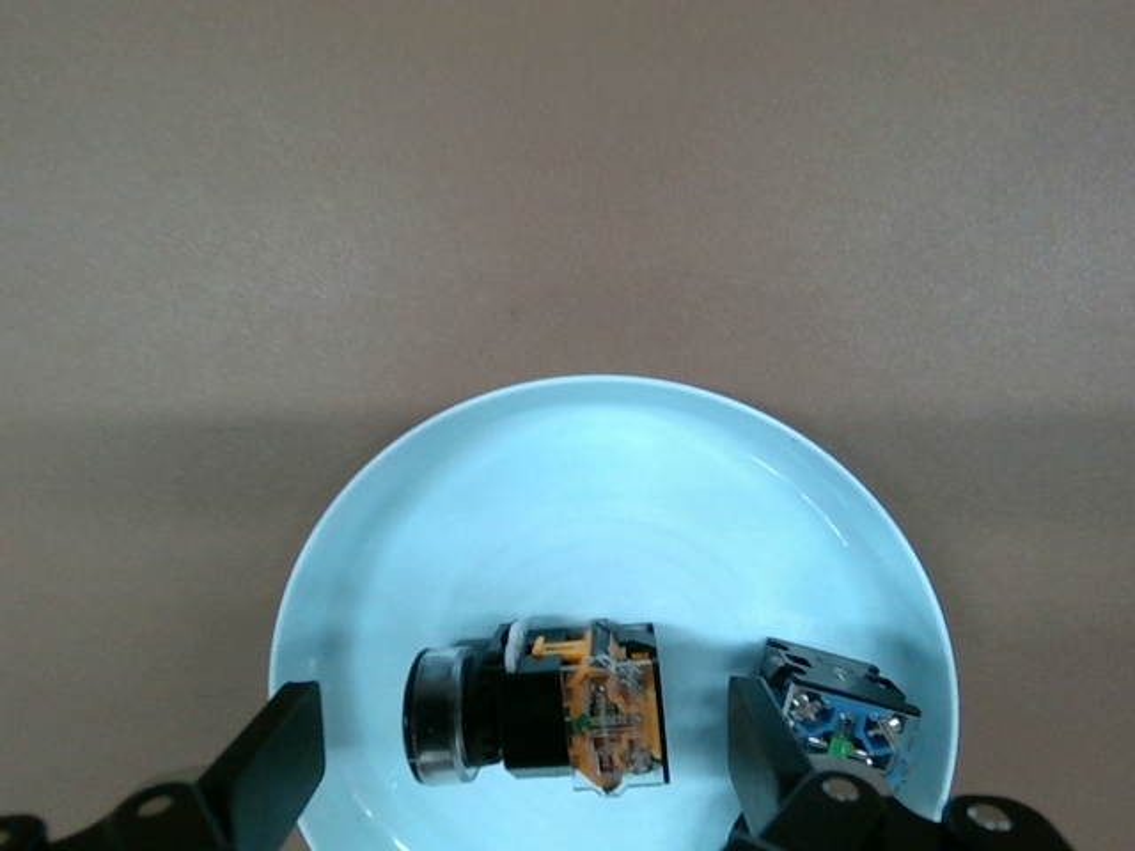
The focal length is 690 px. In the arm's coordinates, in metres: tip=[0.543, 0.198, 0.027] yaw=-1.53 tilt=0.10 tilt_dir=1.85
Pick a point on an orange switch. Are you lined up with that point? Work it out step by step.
Orange switch: at (550, 724)
Where the gripper would land: (534, 678)
Error right in the picture ~ 0.004 m
Error up in the picture ~ -0.011 m
Picture right, in the arm's axes = (cos(yaw), sin(yaw)) = (cos(-1.53), sin(-1.53)) = (0.041, -0.999)
Picture up, in the arm's axes = (-sin(yaw), cos(yaw)) = (0.999, 0.041)
Move = error right * picture right + error up * picture up = 0.004 * (0.041, -0.999) + (-0.011) * (0.999, 0.041) = (-0.011, -0.004) m
Goal = tip + move = (0.543, 0.198) + (-0.011, -0.004) = (0.532, 0.194) m
Distance to move = sqrt((-0.011)**2 + (-0.004)**2) = 0.012 m
Lined up (within 0.02 m)? 0.012 < 0.02, so yes
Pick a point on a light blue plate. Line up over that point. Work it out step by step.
Light blue plate: at (603, 479)
Where the gripper would land: (534, 678)
Error right in the picture ~ 0.017 m
Error up in the picture ~ 0.045 m
Picture right, in the arm's axes = (cos(yaw), sin(yaw)) = (cos(-1.53), sin(-1.53)) = (0.041, -0.999)
Picture up, in the arm's axes = (-sin(yaw), cos(yaw)) = (0.999, 0.041)
Move = error right * picture right + error up * picture up = 0.017 * (0.041, -0.999) + 0.045 * (0.999, 0.041) = (0.046, -0.015) m
Goal = tip + move = (0.543, 0.198) + (0.046, -0.015) = (0.589, 0.183) m
Distance to move = sqrt(0.046**2 + (-0.015)**2) = 0.048 m
Lined up to begin with (within 0.02 m)? 0.048 >= 0.02, so no
